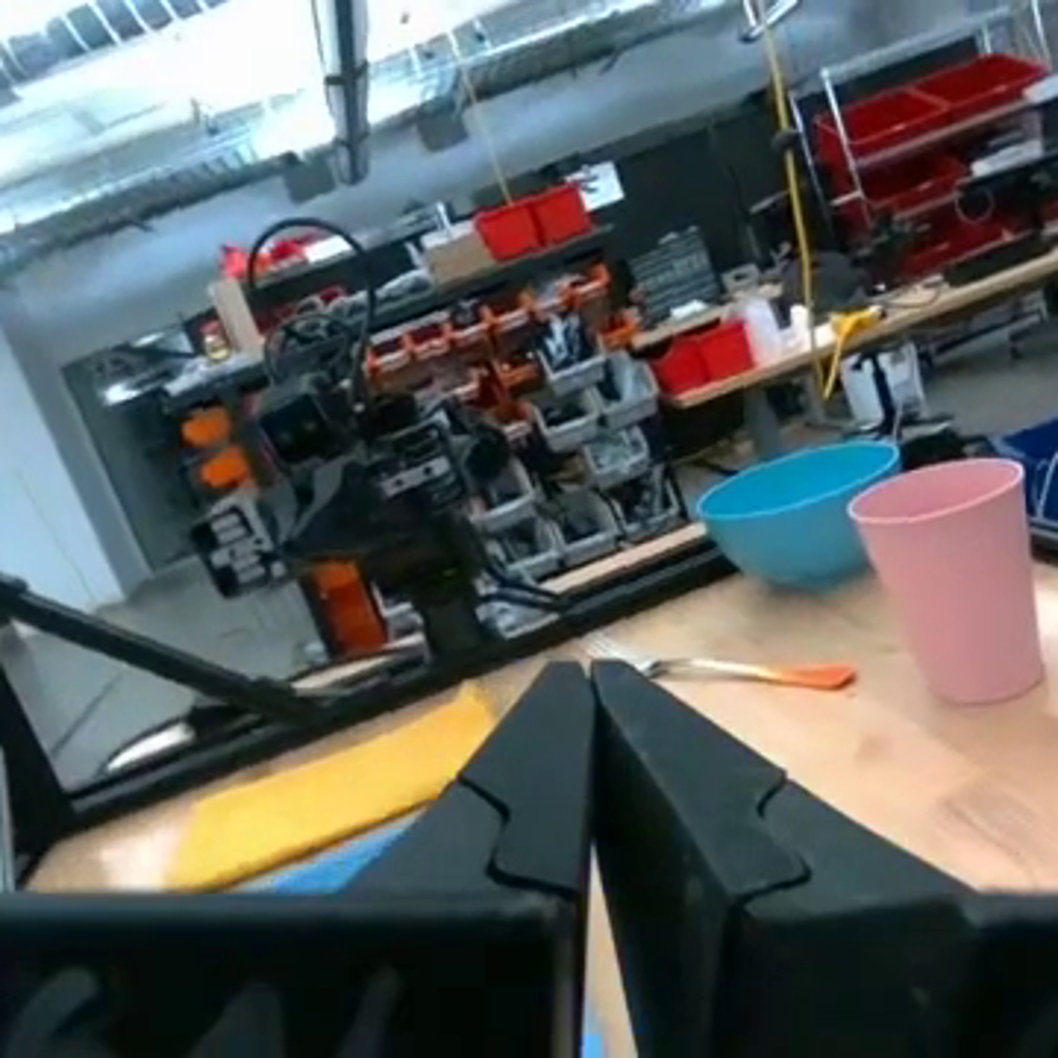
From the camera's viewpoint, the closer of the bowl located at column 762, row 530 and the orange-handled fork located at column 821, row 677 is the orange-handled fork.
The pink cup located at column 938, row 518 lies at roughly 43.8 cm from the camera.
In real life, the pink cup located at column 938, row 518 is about 12.2 cm long.
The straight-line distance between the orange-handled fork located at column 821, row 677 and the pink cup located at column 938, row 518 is 14.6 cm.
